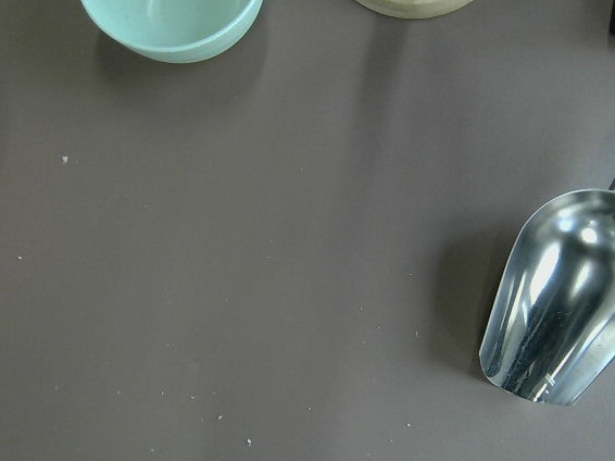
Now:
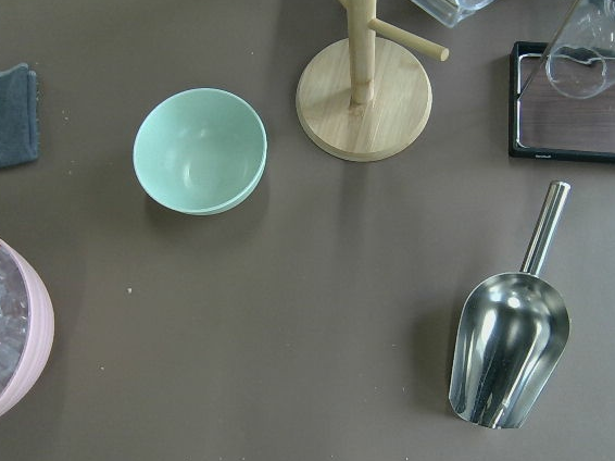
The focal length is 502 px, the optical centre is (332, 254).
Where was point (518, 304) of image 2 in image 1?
[595, 239]
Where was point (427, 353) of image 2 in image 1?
[455, 291]
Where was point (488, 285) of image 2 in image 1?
[557, 206]
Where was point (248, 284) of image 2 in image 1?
[224, 169]
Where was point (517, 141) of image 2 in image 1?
out of view
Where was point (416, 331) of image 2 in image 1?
[445, 259]
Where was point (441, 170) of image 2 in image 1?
[511, 42]
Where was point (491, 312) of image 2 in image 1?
[555, 246]
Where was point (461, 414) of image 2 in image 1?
[491, 378]
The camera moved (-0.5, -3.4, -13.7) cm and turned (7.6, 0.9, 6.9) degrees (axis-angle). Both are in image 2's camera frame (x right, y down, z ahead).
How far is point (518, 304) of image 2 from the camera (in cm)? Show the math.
In image 1: (595, 239)
Lens distortion: small
With the camera's turn undone = (595, 239) rotated by (-7.6, -0.9, -6.9) degrees = (586, 275)
Shift in x = 586 − 518 = 68 px
Pixels from centre = 586 − 332 = 254 px
Depth = (focal length × move right − pixels from centre × move ahead) / shift = (502 × (-0.5) − 254 × (-13.7)) / 68 = (-251 − (-3479.8)) / 68 = 3228.8 / 68 = 47.5 cm
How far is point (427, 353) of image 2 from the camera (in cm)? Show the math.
In image 1: (455, 291)
Lens distortion: small
With the camera's turn undone = (455, 291) rotated by (-7.6, -0.9, -6.9) degrees = (456, 344)
Shift in x = 456 − 427 = 29 px
Pixels from centre = 456 − 332 = 124 px
Depth = (focal length × move right − pixels from centre × move ahead) / shift = (502 × (-0.5) − 124 × (-13.7)) / 29 = (-251 − (-1698.8)) / 29 = 1447.8 / 29 = 49.9 cm
